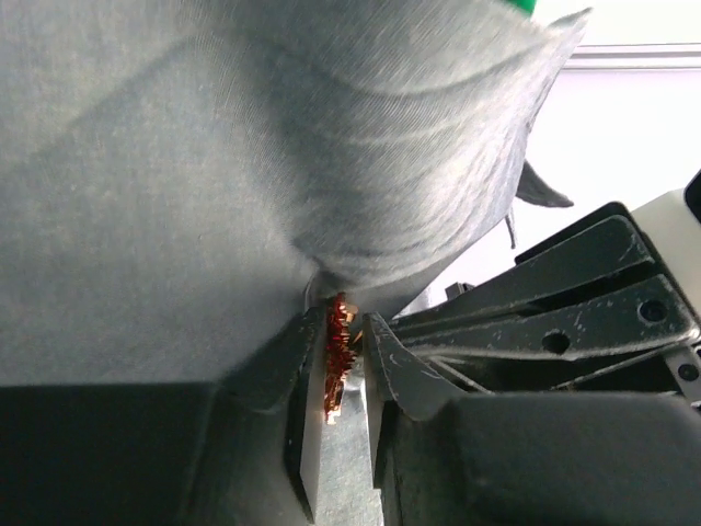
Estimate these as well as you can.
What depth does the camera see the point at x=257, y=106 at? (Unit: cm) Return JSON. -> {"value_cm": 9.3}
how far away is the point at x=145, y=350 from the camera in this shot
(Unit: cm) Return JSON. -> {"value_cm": 7.8}
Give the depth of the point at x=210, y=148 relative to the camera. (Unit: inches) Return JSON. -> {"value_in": 3.4}
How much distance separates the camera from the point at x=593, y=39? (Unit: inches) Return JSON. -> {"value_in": 24.3}
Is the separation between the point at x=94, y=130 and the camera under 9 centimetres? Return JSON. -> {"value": true}
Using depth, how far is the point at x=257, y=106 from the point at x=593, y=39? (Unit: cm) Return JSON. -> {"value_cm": 70.8}
